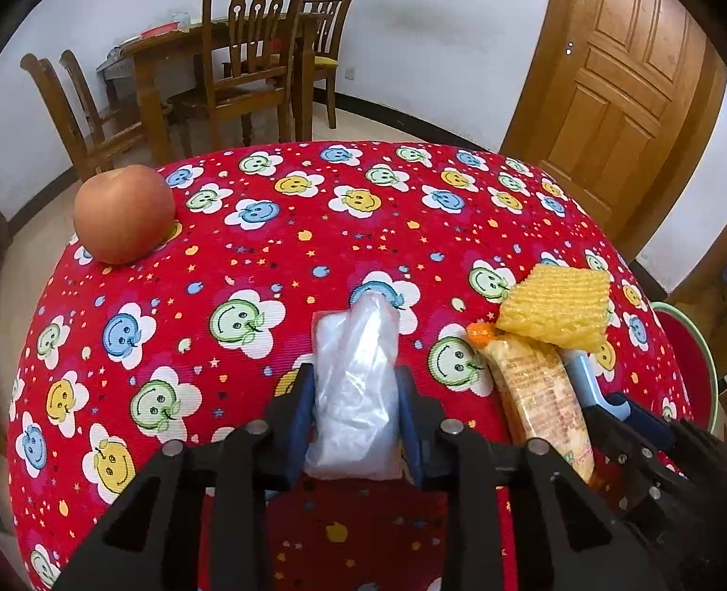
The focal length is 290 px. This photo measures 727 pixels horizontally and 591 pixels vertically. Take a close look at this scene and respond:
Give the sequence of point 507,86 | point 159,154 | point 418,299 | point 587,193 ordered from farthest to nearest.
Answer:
1. point 587,193
2. point 507,86
3. point 159,154
4. point 418,299

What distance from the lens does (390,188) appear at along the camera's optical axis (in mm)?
216

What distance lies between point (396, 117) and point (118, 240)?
1.88m

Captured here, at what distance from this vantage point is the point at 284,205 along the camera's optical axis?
0.19m

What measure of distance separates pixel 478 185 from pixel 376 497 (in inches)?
10.15

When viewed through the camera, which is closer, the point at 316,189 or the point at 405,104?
the point at 316,189

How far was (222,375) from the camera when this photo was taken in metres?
0.12

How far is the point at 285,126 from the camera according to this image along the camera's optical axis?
1065 mm

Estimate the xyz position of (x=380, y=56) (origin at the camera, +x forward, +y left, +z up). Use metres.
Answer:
(1.357, -0.111, 1.488)

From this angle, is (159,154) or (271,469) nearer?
(271,469)

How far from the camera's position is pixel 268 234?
172 mm

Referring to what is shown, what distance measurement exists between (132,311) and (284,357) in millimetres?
99

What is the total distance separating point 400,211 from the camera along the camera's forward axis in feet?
0.66

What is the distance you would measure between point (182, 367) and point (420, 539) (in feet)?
0.43

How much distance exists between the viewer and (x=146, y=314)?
0.420 feet

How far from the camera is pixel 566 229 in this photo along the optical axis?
0.23 meters

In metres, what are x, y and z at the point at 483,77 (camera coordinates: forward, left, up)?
(1.108, -0.633, 1.146)
